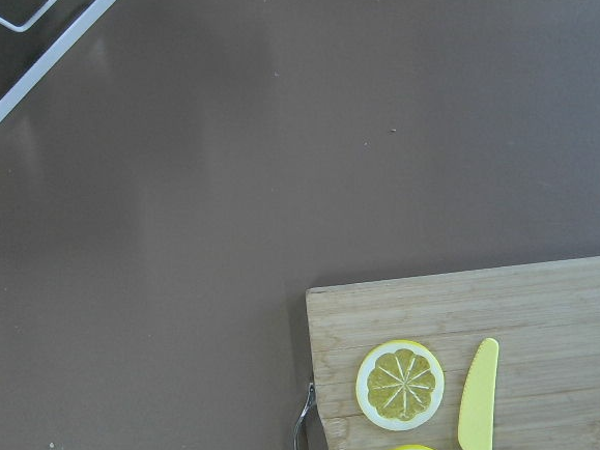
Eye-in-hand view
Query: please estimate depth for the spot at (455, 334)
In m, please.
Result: It's 0.32 m away.
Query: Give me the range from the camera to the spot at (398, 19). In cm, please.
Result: It's roughly 34 cm from the lens.
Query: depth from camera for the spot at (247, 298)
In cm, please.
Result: Looks like 33 cm.
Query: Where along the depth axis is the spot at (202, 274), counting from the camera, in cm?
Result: The depth is 34 cm.
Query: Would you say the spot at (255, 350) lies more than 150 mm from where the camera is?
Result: Yes.
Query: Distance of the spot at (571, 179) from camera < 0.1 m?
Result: No.
